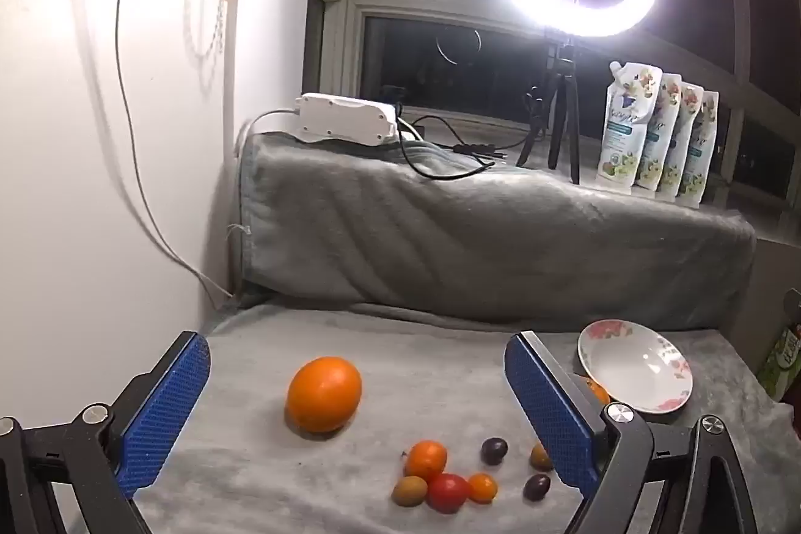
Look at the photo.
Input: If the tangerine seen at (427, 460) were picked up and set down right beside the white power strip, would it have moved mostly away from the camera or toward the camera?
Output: Away from the camera.
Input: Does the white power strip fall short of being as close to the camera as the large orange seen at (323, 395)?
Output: Yes.
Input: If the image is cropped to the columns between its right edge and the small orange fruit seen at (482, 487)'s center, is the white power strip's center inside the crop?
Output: No.
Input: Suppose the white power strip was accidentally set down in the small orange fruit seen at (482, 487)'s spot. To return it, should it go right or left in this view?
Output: Left.
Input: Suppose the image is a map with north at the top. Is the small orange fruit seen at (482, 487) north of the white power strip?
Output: No.
